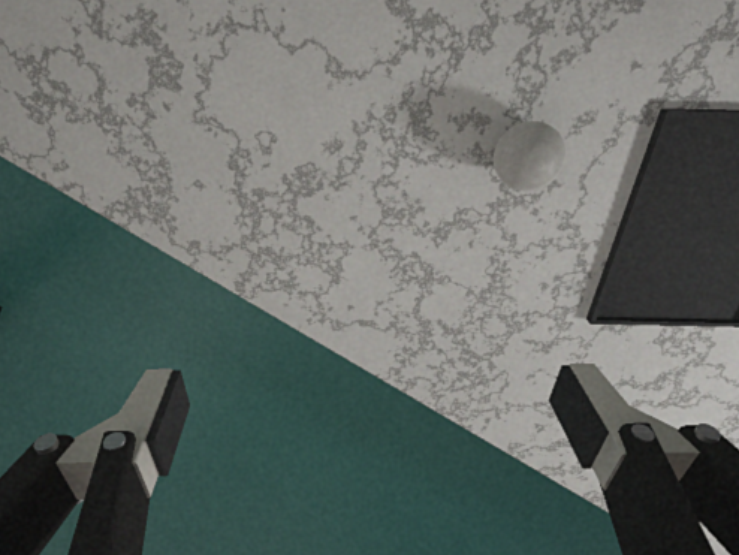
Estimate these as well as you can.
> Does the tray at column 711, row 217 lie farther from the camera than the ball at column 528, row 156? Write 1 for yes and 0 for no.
1
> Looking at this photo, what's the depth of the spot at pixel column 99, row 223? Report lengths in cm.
The depth is 135.9 centimetres.
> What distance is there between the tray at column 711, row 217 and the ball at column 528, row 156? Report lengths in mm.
219 millimetres or so.
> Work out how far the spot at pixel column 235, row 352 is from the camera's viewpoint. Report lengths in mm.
About 1618 millimetres.
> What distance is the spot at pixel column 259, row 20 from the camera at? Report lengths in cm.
Maybe 36.3 centimetres.
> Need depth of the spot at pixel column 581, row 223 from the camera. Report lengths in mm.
Close to 460 millimetres.
